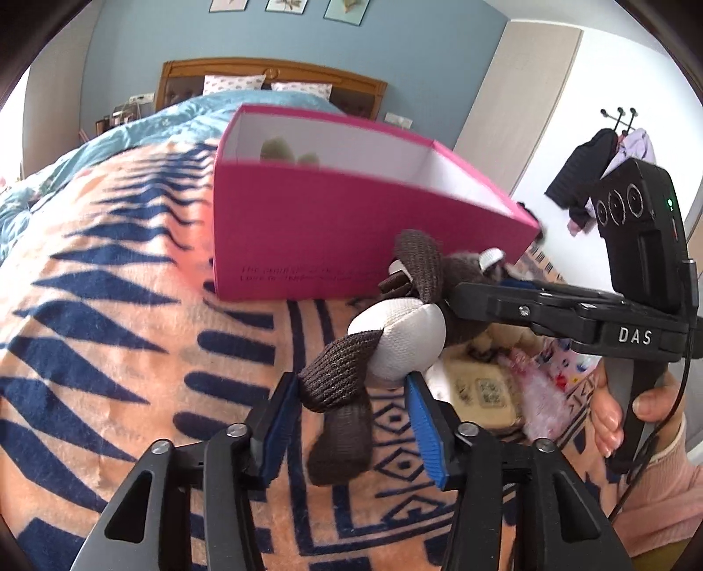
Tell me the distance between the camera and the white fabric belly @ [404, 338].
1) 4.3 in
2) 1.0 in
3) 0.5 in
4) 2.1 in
1) 4.3 in
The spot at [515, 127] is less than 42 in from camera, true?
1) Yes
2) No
2) No
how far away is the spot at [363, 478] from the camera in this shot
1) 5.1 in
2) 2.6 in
1) 5.1 in
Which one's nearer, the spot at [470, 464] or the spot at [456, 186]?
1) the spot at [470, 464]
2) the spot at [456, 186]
1) the spot at [470, 464]
